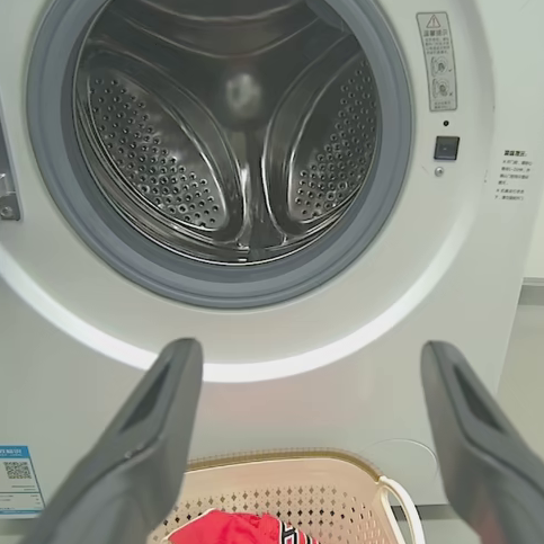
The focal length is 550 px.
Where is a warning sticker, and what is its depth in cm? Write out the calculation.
Location: (434, 24)
Edge pixels: (432, 12), (446, 110)
Size in pixels = sqrt((446 - 432)^2 + (110 - 12)^2) = 99 px
Real size ≈ 7.3 cm
Distance = focal length * real size / size in pixels = 550 * 7.3 / 99 = 40.6 cm
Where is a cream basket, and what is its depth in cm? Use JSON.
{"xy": [318, 488], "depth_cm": 57.6}
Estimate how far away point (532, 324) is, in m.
1.13
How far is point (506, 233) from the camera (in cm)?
48.7
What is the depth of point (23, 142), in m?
0.45
